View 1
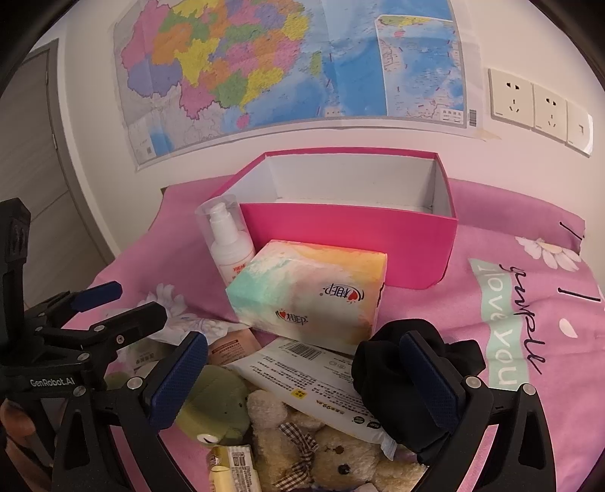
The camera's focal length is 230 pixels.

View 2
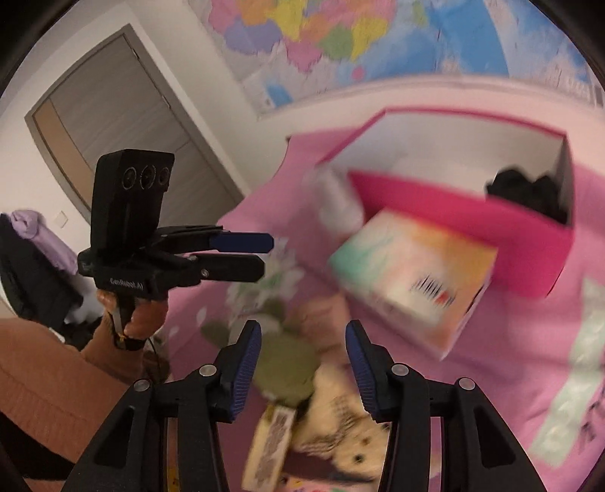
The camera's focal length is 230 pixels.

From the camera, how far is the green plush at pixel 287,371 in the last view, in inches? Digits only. 6
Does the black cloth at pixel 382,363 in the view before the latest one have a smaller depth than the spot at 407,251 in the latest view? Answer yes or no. Yes
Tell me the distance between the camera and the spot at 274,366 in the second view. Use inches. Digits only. 6
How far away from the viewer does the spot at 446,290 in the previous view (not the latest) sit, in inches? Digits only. 9
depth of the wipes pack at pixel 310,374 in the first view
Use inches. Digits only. 6
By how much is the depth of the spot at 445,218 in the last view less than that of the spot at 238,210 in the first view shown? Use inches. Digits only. 2
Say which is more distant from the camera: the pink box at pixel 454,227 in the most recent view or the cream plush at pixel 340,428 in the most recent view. pink box
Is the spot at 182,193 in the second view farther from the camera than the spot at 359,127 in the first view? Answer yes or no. Yes
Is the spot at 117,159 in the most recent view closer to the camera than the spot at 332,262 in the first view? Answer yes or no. Yes
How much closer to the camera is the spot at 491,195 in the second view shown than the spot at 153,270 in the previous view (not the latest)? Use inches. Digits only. 7
